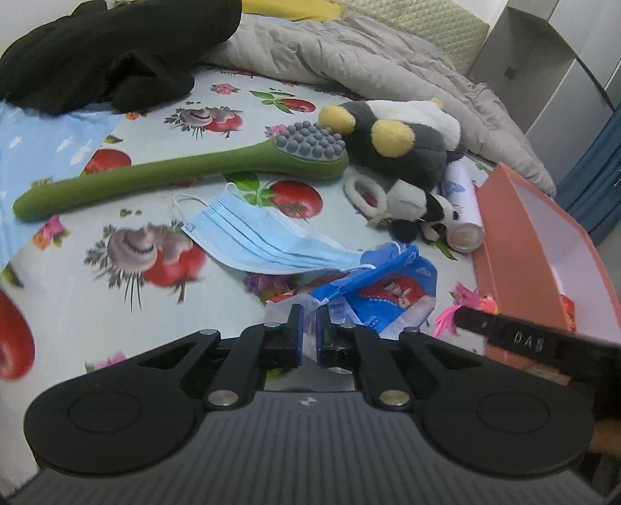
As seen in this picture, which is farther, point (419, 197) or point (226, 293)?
point (419, 197)

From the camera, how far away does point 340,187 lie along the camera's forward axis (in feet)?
1.30

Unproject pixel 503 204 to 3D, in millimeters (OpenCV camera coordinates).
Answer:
(291, -60, 362)

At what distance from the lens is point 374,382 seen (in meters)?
0.06

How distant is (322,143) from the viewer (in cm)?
36.5

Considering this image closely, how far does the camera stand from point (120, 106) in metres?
0.34

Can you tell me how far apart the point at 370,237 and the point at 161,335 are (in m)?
0.26

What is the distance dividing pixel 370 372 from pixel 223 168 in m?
0.31

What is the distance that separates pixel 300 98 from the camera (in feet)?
1.77

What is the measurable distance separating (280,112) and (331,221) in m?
0.25

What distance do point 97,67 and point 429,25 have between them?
189.2cm

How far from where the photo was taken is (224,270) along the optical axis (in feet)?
0.86

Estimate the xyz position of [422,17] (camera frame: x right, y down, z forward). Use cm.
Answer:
(71.9, -144.3, 131.4)

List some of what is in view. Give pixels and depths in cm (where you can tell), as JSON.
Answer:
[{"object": "grey penguin plush", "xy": [396, 140], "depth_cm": 33.3}, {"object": "white spray can", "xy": [462, 202], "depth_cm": 39.7}, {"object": "green long-handled massage brush", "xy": [155, 175], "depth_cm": 28.3}, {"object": "grey quilt", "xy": [369, 51]}, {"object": "blue tissue pack", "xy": [388, 295], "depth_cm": 18.0}, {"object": "blue face mask", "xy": [264, 237], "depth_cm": 27.2}]

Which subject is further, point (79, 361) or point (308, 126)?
point (308, 126)

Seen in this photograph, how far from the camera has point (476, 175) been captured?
1.889 ft

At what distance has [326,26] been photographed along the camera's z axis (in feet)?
3.02

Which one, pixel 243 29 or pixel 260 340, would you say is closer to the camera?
pixel 260 340
